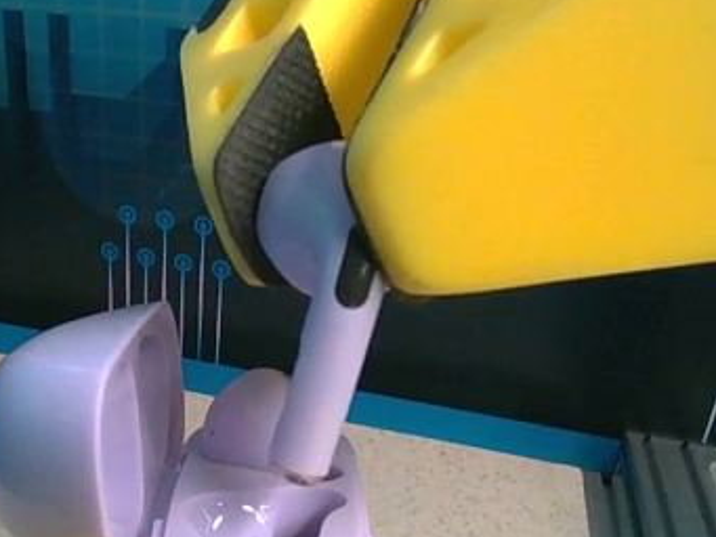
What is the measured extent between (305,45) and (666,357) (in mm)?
657

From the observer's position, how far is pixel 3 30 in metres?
0.688

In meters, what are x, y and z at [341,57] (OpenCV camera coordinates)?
(-0.002, -0.024, 0.094)

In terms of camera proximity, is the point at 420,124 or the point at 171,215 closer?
the point at 420,124

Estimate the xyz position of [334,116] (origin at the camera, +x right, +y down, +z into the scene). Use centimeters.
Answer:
(-0.3, -1.7, 9.3)

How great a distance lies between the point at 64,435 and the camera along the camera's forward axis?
0.071 meters

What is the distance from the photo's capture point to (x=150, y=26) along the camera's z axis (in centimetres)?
66.7

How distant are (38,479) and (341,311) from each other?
32 millimetres

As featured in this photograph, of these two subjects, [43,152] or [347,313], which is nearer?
[347,313]

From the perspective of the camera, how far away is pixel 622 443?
27.96 inches

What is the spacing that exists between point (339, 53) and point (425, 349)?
639mm

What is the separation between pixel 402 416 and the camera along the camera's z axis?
725mm

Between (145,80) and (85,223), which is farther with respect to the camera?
(85,223)

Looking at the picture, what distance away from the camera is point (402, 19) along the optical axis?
10.3 cm

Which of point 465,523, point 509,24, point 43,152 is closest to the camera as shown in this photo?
point 509,24

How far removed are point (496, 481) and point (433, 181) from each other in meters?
0.595

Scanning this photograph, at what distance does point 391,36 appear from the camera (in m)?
0.102

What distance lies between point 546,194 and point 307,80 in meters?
0.032

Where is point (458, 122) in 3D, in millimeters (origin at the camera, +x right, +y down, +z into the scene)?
(8, -11, 67)

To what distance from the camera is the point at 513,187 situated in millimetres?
70

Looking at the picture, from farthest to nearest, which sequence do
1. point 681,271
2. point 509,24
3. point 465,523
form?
point 681,271 → point 465,523 → point 509,24

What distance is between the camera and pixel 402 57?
72mm
